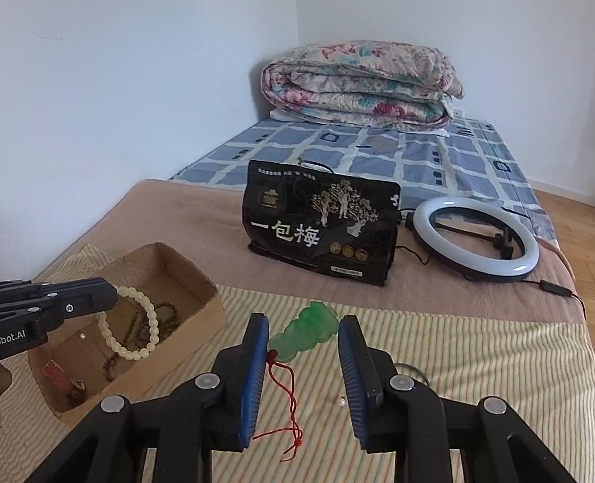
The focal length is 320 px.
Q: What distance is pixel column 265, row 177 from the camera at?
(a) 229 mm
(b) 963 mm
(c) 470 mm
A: c
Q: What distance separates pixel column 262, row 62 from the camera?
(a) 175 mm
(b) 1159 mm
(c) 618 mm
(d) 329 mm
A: b
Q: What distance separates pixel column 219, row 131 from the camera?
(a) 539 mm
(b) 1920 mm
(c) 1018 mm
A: c
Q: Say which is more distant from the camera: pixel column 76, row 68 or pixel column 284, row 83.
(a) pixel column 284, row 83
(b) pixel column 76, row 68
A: a
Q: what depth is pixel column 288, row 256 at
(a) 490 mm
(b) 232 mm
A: a
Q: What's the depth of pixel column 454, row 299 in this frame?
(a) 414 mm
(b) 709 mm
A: a
